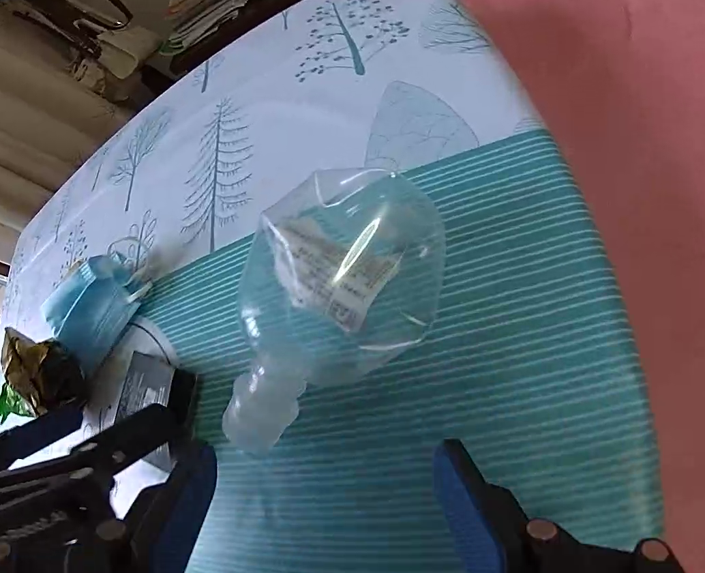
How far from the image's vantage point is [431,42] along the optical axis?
0.724 ft

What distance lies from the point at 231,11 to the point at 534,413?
101.2 cm

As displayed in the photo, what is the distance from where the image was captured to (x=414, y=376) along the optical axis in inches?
6.27

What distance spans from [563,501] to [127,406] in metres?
0.229

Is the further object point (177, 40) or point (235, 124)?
point (177, 40)

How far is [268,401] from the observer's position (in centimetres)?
16.0

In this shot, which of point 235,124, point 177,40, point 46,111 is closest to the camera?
point 235,124

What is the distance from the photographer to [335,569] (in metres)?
0.143

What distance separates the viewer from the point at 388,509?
5.69 inches

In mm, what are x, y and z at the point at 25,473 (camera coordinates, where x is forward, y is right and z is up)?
(105, -119, -64)

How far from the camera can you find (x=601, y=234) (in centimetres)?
15.4

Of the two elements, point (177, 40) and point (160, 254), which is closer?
point (160, 254)

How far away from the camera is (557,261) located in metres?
0.149

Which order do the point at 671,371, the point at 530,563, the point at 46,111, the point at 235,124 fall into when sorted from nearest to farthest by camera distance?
1. the point at 530,563
2. the point at 671,371
3. the point at 235,124
4. the point at 46,111

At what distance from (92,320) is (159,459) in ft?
0.378

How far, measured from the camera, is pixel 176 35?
83.5 centimetres

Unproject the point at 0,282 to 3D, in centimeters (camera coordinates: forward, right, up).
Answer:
(73.2, -83.3, 4.0)

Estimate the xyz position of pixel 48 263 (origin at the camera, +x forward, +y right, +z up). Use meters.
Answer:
(0.389, -0.350, 0.038)

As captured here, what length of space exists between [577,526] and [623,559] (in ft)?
0.198

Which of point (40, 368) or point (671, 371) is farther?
point (40, 368)

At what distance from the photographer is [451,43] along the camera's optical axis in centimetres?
21.4

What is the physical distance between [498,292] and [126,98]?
3.562ft

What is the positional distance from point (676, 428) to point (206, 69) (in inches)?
17.00
